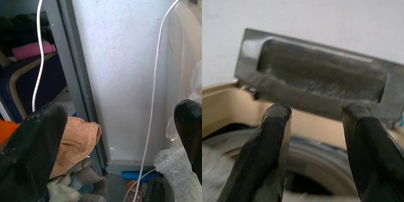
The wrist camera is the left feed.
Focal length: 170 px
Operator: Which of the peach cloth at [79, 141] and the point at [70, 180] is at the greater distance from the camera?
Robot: The peach cloth at [79, 141] is the more distant one.
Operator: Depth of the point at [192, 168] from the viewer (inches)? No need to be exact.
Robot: I'd say 3 in.
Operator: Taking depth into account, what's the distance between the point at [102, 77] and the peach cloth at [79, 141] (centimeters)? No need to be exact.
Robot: It comes to 41 cm.
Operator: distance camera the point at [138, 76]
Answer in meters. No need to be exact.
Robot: 0.68 m from the camera.
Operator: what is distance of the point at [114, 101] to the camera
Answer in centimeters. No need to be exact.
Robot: I'd say 77 cm.
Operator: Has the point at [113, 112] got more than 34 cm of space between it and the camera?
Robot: yes
